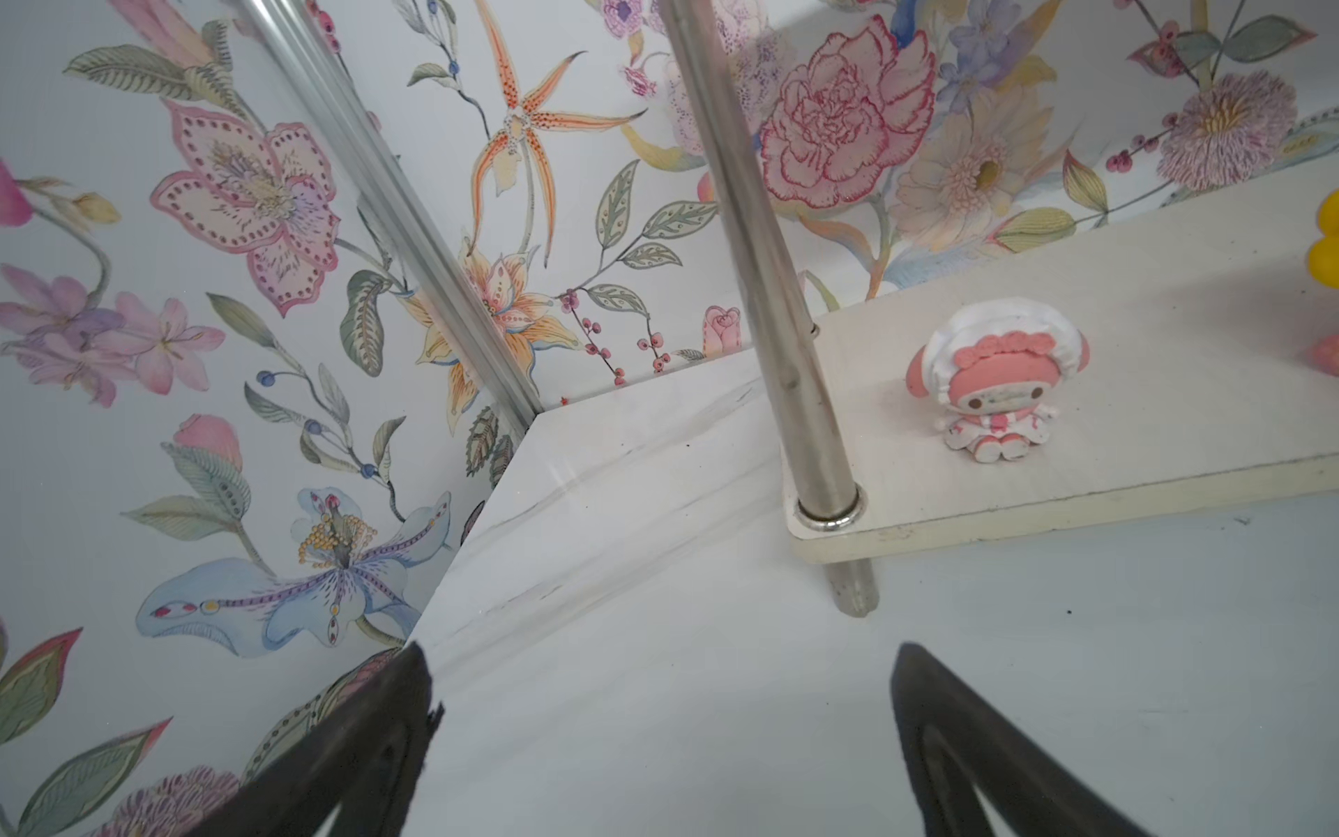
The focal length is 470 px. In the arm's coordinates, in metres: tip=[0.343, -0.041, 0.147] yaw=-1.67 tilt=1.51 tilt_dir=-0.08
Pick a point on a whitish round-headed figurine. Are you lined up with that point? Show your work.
Whitish round-headed figurine: at (1006, 347)
Where the gripper would land, going straight down: below the picture
Gap right in the picture ≈ 0.124 m
Gap up in the picture ≈ 0.099 m
Picture right, in the arm's axes = (cos(yaw), sin(yaw)) = (cos(-1.67), sin(-1.67)) = (-0.099, -0.995)
Picture up, in the arm's axes = (-sin(yaw), cos(yaw)) = (0.995, -0.099)
Move = gap right * picture right + gap up * picture up = 0.124 * (-0.099, -0.995) + 0.099 * (0.995, -0.099) = (0.086, -0.133) m
Target = tip + move = (0.343, -0.041) + (0.086, -0.133) = (0.429, -0.174) m
Length of the move = sqrt(0.086^2 + (-0.133)^2) = 0.158 m
Lined up (within 0.02 m)? 0.158 >= 0.02, so no
